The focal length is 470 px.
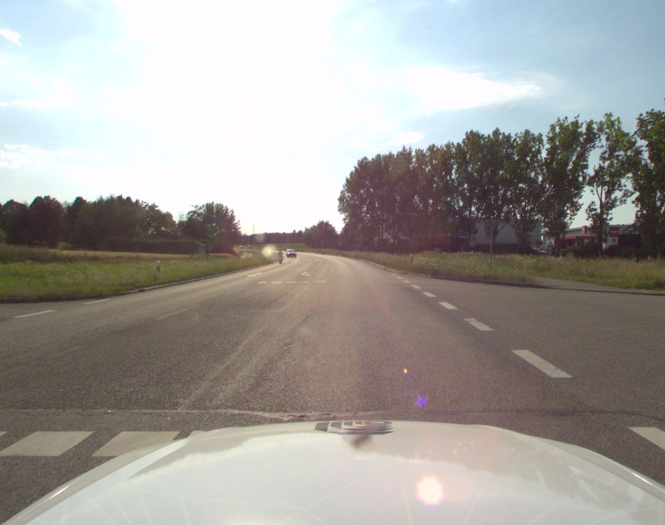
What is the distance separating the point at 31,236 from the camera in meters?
61.7

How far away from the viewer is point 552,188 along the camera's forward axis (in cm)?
6008

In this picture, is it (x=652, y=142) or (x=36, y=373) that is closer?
(x=36, y=373)

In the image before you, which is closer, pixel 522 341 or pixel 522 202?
pixel 522 341

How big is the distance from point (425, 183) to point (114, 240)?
1837 inches

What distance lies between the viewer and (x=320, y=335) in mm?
8494

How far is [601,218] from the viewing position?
51.2 meters

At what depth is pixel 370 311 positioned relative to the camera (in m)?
11.5

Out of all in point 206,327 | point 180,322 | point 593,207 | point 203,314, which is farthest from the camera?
point 593,207

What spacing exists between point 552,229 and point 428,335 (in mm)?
56851

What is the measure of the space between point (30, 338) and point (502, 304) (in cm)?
1064

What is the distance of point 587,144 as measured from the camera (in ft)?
186

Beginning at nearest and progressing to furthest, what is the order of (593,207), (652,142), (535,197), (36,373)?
(36,373) < (652,142) < (593,207) < (535,197)

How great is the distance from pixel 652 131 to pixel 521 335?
47151 millimetres

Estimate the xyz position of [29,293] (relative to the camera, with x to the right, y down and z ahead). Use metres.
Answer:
(-9.29, 0.94, 14.80)

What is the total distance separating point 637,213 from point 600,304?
39.8m

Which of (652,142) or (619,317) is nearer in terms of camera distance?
(619,317)

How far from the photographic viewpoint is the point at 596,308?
11.3 m

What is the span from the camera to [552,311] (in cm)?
1094

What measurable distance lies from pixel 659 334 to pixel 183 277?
2070cm

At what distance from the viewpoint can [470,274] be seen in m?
21.0

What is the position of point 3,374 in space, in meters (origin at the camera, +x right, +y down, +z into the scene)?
(-4.22, 1.41, 6.26)

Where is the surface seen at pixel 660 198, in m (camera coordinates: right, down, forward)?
(35.46, -6.80, 49.22)
